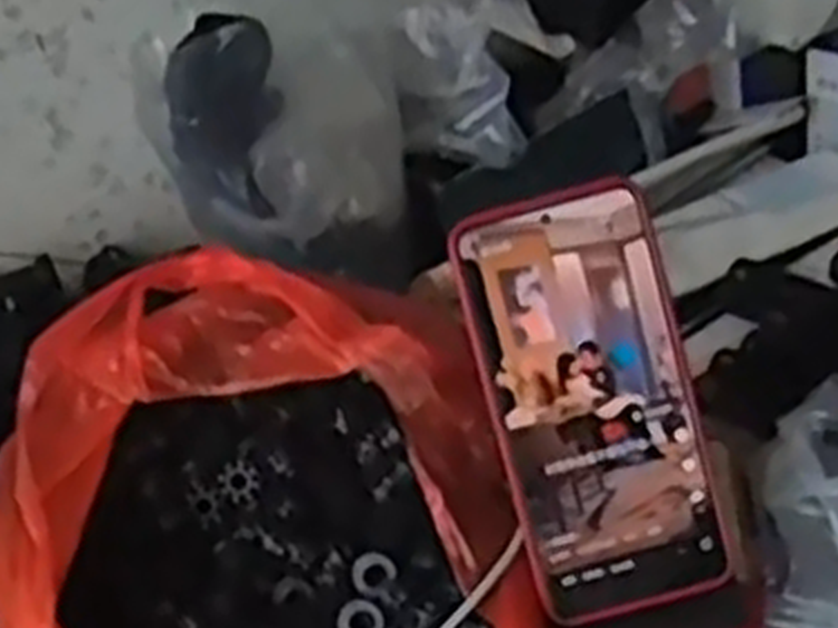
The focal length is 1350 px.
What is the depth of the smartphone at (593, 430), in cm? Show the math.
Edges: (536, 198), (647, 609)
Physical size parallel to the image plane ≈ 16.5 cm
Size in the image = √((647 - 536)² + (609 - 198)²) = 426 px
Distance = focal length · physical size / size in the image = 1350 · 16.5 / 426 = 52.3 cm
